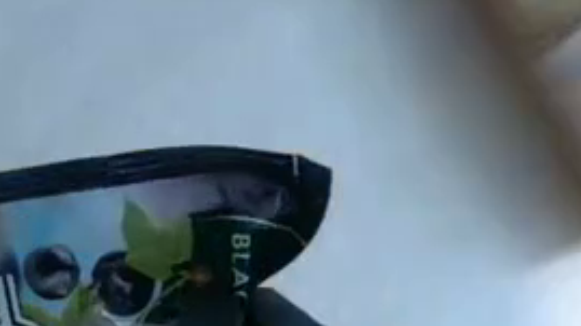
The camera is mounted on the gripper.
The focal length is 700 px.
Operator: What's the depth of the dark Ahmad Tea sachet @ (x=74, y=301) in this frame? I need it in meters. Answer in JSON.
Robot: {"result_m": 0.104}
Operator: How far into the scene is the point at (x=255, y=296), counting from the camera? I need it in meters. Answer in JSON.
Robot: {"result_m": 0.100}
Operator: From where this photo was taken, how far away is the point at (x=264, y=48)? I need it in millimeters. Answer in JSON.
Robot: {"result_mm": 254}
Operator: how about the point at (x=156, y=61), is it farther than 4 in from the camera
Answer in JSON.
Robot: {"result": true}
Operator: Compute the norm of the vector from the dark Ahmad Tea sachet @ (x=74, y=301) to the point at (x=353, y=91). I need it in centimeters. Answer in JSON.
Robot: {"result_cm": 18.4}
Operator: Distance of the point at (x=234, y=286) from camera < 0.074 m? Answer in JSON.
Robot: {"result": false}
